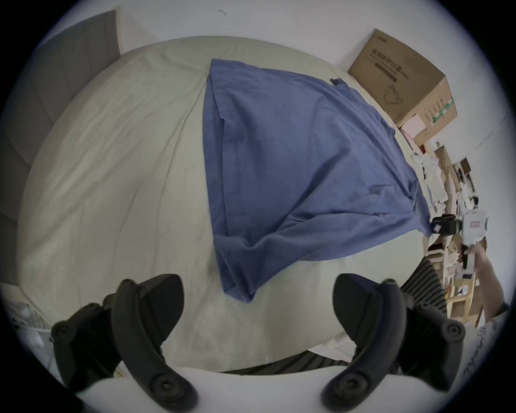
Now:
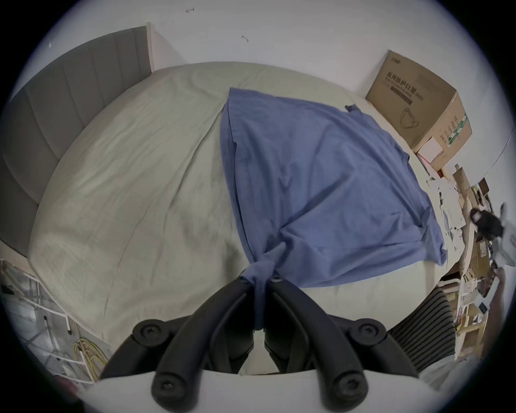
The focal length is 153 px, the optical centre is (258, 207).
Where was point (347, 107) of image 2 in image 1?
[332, 81]
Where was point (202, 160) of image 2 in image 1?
[190, 136]
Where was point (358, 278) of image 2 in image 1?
[361, 248]
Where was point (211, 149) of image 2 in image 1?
[198, 124]
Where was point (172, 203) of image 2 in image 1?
[162, 189]
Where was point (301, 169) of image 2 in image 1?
[298, 141]
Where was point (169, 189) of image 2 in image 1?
[156, 172]
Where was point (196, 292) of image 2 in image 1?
[207, 286]
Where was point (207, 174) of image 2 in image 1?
[197, 151]
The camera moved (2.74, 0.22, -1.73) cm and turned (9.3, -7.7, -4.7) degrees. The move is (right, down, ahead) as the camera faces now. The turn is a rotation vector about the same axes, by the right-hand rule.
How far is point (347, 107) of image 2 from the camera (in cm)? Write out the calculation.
In image 1: (332, 81)
Lens distortion: too large to triangulate
Estimated depth ≈ 45.1 cm
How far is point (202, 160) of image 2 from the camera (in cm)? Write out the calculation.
In image 1: (190, 136)
Lens distortion: too large to triangulate
Estimated depth ≈ 21.6 cm
